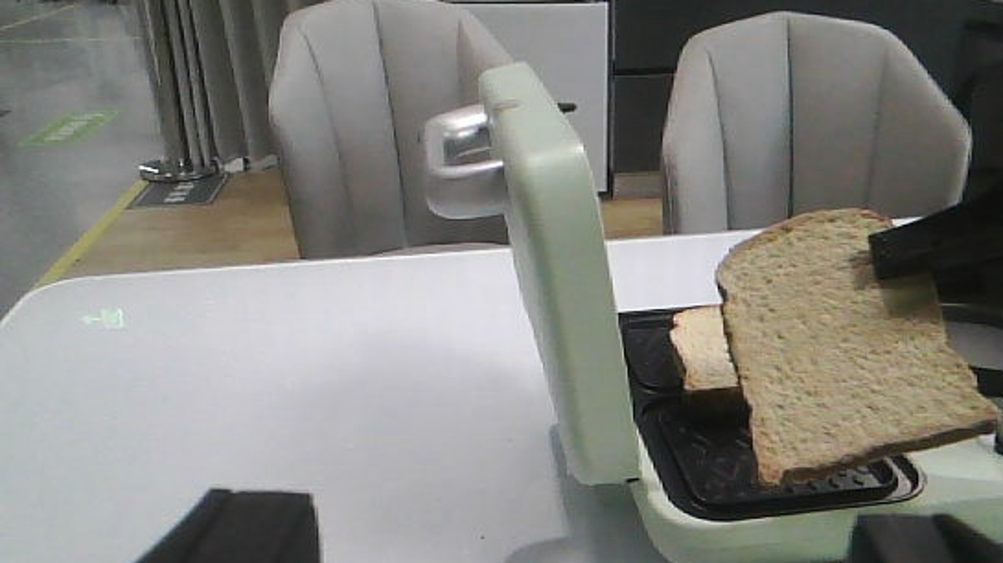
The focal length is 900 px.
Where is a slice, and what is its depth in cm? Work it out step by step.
Pixel: (849, 368)
Endpoints: (737, 366), (939, 311)
Size in the image = sqrt((939 - 737)^2 + (366 - 311)^2) = 209 px
Actual size: about 9.5 cm
Depth = focal length * actual size / size in the image = 900 * 9.5 / 209 = 40.9 cm
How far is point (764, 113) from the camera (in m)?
1.44
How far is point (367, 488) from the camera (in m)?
0.57
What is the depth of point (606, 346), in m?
0.38
